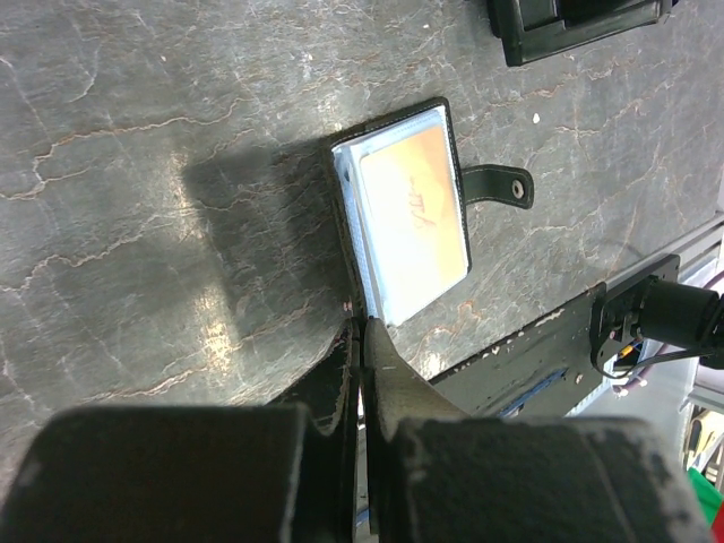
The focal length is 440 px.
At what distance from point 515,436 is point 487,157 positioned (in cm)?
25.5

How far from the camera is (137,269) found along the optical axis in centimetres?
15.6

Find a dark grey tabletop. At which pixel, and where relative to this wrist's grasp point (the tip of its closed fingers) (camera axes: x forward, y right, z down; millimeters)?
(136,136), offset (-2, -76, -65)

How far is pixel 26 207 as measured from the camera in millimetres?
133

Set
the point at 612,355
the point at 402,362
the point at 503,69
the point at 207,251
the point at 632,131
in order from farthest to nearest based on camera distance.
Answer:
the point at 612,355, the point at 632,131, the point at 503,69, the point at 207,251, the point at 402,362

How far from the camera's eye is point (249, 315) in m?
0.19

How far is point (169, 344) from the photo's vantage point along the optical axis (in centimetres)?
16.9

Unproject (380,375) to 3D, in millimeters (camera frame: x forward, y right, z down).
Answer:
(95, 3, 22)

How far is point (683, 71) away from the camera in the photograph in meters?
0.43

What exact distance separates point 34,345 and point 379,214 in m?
0.13

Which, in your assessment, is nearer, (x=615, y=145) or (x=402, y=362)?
(x=402, y=362)

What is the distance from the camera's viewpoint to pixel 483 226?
279mm

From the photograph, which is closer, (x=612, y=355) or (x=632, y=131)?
(x=632, y=131)

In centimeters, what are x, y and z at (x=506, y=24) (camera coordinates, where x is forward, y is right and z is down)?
(21.5, 6.7, -12.2)

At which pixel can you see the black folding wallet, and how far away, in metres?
[410, 221], 0.194 metres

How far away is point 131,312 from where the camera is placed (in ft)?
0.52

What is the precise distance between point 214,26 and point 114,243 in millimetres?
84

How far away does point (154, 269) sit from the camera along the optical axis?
0.525ft

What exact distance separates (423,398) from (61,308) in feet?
0.42
